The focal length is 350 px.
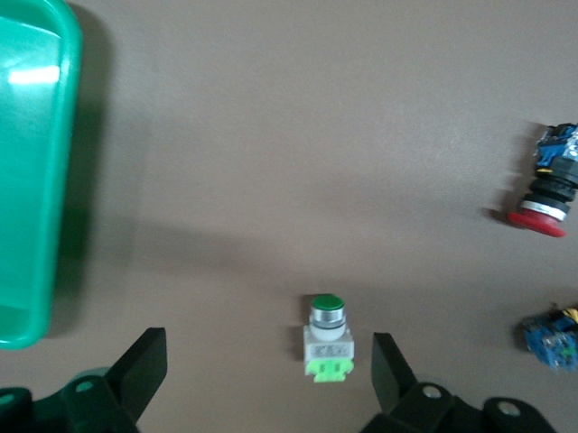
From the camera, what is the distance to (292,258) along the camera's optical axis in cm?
27.8

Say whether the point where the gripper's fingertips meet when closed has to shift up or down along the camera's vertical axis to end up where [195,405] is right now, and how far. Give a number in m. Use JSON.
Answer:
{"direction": "down", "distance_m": 0.101}

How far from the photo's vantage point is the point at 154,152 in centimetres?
25.5

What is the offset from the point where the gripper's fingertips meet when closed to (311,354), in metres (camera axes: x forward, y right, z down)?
(0.102, 0.025, 0.040)

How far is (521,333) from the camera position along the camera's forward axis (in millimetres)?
300

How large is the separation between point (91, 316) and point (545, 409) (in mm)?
409

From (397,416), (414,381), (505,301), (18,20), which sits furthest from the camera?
(505,301)

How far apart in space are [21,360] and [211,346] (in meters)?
0.158

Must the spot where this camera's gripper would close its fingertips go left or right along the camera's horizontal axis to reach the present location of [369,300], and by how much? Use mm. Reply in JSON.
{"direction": "right", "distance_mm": 75}

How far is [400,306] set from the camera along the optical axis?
290mm

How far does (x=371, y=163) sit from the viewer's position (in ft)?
0.861

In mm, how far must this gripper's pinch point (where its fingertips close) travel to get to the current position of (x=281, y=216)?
124

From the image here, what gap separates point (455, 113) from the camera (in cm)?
25.6

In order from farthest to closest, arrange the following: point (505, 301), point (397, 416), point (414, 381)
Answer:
point (505, 301)
point (414, 381)
point (397, 416)

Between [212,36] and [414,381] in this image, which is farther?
[212,36]

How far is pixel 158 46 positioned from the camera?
0.239m

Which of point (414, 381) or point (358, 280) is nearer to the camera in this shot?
point (414, 381)

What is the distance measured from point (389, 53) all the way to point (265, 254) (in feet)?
0.568

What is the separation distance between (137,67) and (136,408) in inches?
8.52

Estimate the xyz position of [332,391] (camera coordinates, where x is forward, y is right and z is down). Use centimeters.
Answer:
(30.8, 3.6, 15.2)

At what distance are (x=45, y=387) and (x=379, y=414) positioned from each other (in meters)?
0.324

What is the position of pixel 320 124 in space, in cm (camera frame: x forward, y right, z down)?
(25.5, 2.1, -7.0)

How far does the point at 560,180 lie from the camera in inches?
9.72

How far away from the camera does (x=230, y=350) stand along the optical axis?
0.967 ft

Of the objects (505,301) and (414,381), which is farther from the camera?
(505,301)

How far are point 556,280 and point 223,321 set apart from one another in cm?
27.9

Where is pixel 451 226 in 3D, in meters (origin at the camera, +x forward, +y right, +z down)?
(0.276, 0.126, 0.005)
